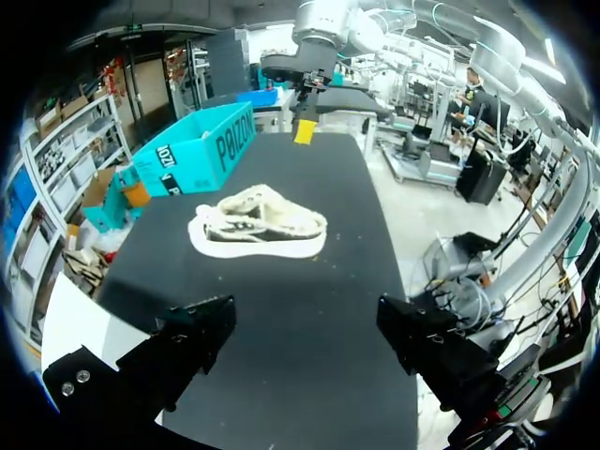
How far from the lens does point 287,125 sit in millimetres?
1359

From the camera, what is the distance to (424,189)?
5.563 feet

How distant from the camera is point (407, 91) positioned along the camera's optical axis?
2579mm

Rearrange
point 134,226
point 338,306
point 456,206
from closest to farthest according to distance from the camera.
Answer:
point 338,306 → point 134,226 → point 456,206

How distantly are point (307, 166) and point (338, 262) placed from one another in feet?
1.084

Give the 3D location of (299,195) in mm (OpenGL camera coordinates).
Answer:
(-14, 83, -466)

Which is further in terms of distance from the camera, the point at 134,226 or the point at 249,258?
the point at 134,226

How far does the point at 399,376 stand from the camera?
0.204 m

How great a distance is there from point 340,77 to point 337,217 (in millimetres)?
2589

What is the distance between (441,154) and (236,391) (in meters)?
2.177

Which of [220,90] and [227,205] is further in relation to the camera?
[220,90]

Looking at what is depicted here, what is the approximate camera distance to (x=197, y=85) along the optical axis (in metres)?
2.525

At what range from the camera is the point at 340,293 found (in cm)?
30.2

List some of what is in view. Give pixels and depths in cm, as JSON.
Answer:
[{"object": "shoebox", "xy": [189, 150], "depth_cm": 38.9}, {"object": "shoe", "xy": [258, 227], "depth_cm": 29.4}]

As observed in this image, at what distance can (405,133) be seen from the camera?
2627mm

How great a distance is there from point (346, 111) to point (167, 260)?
1.310m

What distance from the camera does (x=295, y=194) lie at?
18.44 inches

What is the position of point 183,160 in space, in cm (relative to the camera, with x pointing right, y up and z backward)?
(-30.7, 17.5, -40.9)
